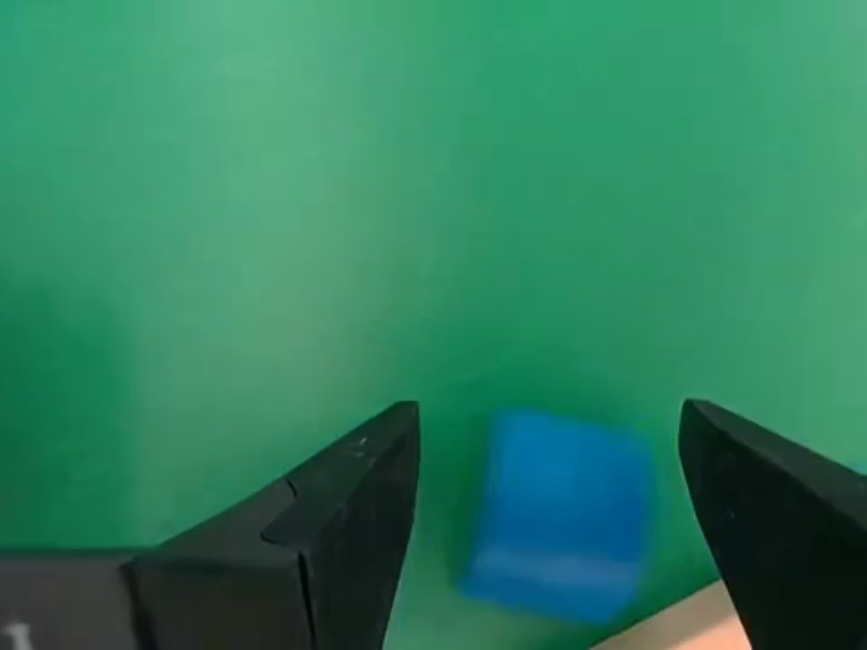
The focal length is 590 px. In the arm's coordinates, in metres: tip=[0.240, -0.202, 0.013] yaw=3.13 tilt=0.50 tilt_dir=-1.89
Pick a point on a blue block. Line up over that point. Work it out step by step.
Blue block: pixel (562, 515)
Where the gripper would land: (532, 430)
Offset right in the picture: about 0.005 m
Offset up in the picture: about -0.017 m
Picture right, in the arm's axes = (cos(yaw), sin(yaw)) = (cos(3.13), sin(3.13)) = (-1.000, 0.012)
Picture up, in the arm's axes = (-sin(yaw), cos(yaw)) = (-0.012, -1.000)
Move = offset right * picture right + offset up * picture up = 0.005 * (-1.000, 0.012) + (-0.017) * (-0.012, -1.000) = (-0.005, 0.017) m
Target = tip + move = (0.240, -0.202) + (-0.005, 0.017) = (0.235, -0.185) m
Length of the move = sqrt((-0.005)^2 + 0.017^2) = 0.018 m
Already lined up (within 0.02 m)? 0.018 < 0.02, so yes
